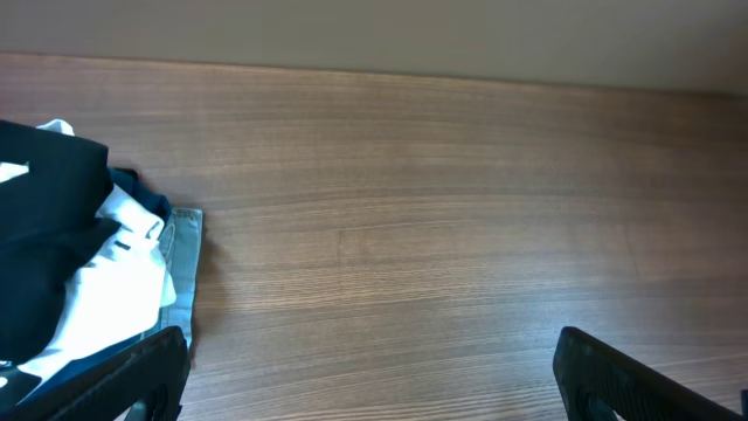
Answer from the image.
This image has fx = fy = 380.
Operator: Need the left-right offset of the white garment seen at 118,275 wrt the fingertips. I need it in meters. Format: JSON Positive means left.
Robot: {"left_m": 0.231}
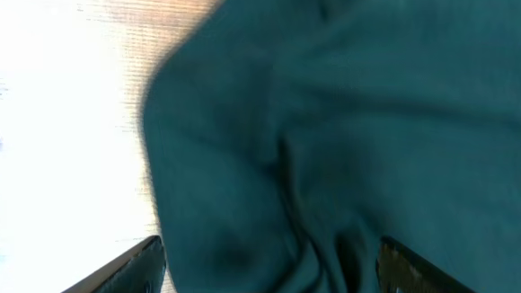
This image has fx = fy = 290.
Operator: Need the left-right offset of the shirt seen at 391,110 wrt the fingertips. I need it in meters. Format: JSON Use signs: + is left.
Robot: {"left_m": -0.075}
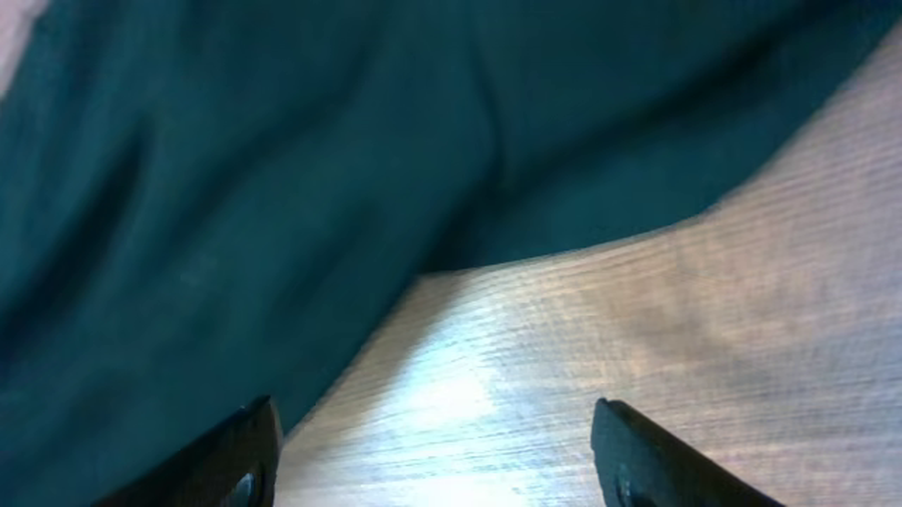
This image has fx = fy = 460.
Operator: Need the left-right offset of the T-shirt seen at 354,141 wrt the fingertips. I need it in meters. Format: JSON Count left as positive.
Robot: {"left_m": 0.038}
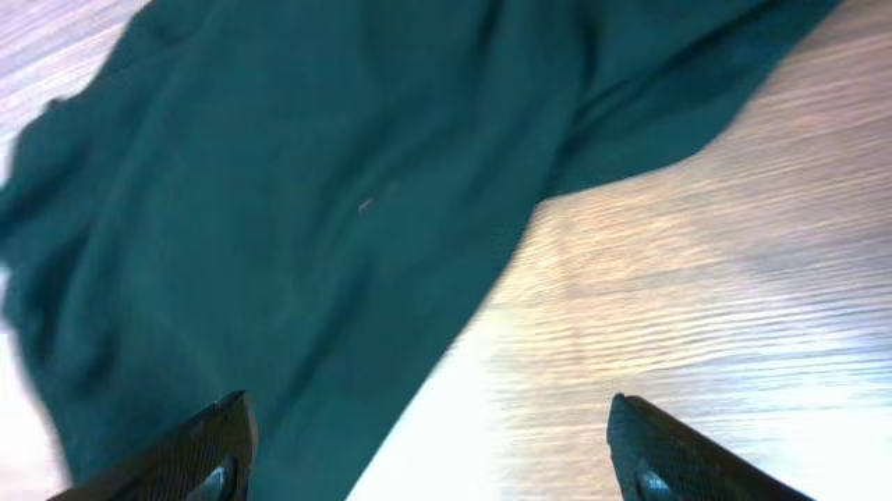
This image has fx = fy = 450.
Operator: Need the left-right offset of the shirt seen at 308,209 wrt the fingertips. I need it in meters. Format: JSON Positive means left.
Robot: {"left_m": 0.083}
